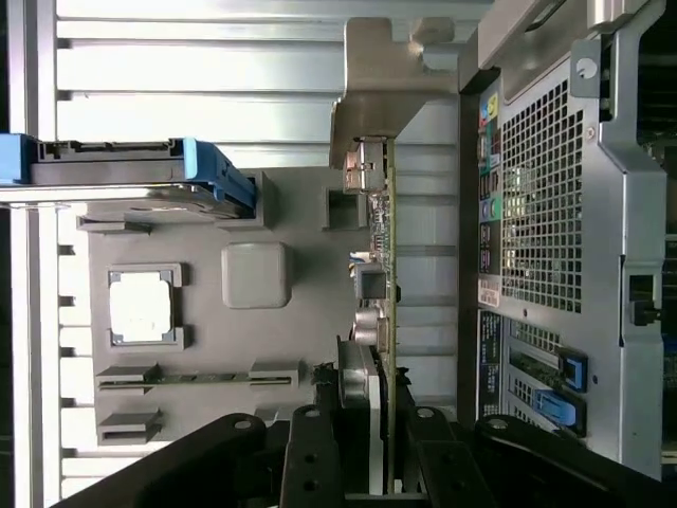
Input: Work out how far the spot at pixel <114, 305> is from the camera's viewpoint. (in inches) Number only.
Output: 11.9
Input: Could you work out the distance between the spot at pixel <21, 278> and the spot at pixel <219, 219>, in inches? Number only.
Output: 7.1
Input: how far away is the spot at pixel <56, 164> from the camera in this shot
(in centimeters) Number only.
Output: 16.7
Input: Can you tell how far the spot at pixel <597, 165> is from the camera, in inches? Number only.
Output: 6.8
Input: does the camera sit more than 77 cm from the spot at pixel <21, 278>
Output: No
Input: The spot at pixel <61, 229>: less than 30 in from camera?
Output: Yes
